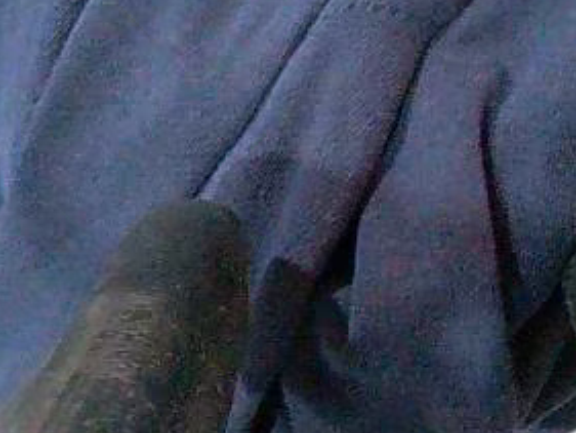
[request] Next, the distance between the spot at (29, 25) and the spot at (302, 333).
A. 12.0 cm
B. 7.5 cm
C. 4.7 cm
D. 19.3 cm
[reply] B
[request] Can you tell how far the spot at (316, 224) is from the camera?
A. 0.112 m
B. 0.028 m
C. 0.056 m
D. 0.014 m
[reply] A
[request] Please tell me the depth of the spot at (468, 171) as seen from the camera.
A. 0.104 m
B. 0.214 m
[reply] A
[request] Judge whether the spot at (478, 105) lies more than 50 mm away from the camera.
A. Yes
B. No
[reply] A
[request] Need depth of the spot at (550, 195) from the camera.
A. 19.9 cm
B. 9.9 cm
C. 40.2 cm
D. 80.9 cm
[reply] B
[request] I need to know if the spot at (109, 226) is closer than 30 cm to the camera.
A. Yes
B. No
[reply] A
